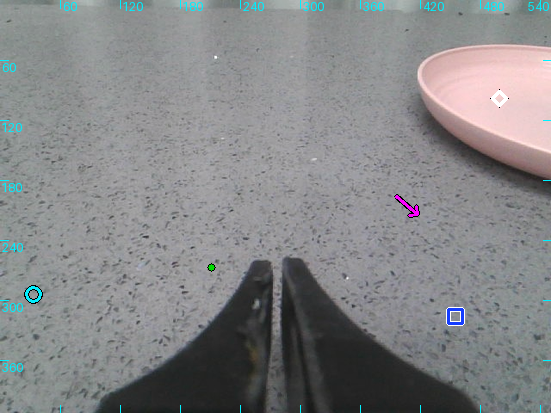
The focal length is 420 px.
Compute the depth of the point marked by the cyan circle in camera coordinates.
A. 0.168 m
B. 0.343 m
A. 0.168 m
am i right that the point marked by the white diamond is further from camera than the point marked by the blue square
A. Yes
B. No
A. Yes
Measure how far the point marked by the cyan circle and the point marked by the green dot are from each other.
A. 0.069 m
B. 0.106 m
A. 0.069 m
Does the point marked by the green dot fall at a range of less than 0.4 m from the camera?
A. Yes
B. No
A. Yes
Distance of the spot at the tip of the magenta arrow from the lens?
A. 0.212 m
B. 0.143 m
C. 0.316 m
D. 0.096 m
A. 0.212 m
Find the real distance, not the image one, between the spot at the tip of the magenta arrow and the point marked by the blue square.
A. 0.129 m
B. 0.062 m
B. 0.062 m
